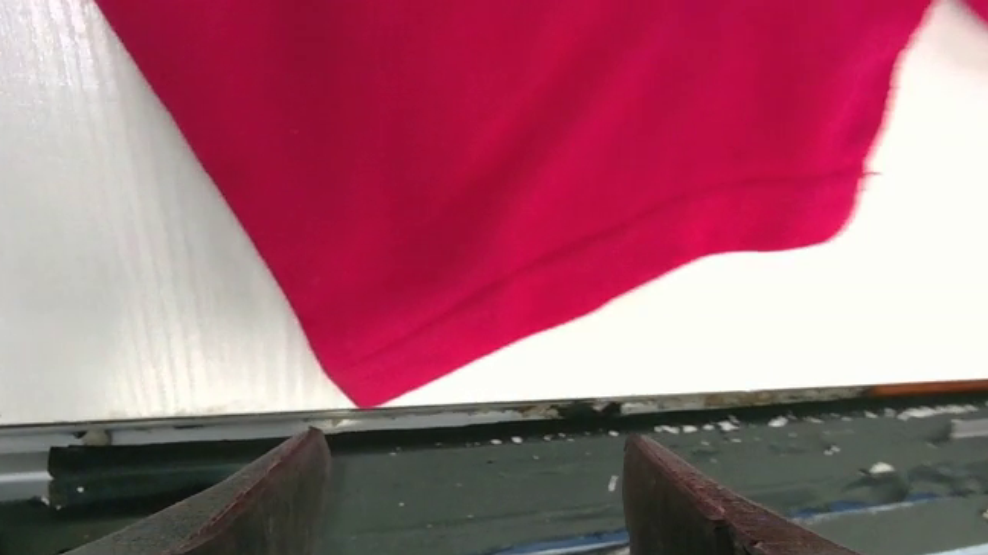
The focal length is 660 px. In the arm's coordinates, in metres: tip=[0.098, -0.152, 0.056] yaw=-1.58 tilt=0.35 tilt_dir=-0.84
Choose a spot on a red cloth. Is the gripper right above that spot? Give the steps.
Red cloth: at (481, 159)
Going straight down, the gripper lands at: (427, 333)
Error right in the image ≈ 0.015 m
Error up in the image ≈ 0.049 m
Image right, in the arm's axes = (cos(yaw), sin(yaw)) = (cos(-1.58), sin(-1.58)) = (-0.009, -1.000)
Image up, in the arm's axes = (-sin(yaw), cos(yaw)) = (1.000, -0.009)
Move = error right × image right + error up × image up = 0.015 × (-0.009, -1.000) + 0.049 × (1.000, -0.009) = (0.049, -0.015) m
Target = tip + move = (0.098, -0.152) + (0.049, -0.015) = (0.147, -0.167) m
Length of the move = √(0.049² + (-0.015)²) = 0.051 m
Lined up (within 0.02 m)? 0.051 ≥ 0.02, so no
